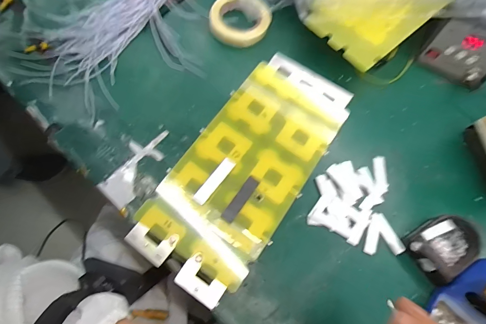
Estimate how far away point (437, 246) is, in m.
0.479
